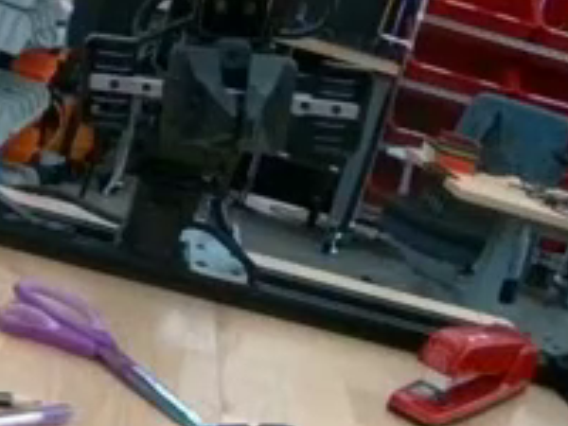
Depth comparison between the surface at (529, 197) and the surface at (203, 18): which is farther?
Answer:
The surface at (529, 197).
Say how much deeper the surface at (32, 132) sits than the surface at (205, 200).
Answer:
2674 mm.
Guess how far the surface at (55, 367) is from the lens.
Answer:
539 mm.
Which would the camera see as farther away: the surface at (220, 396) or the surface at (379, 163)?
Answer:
The surface at (379, 163).
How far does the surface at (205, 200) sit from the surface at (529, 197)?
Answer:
2090 mm.
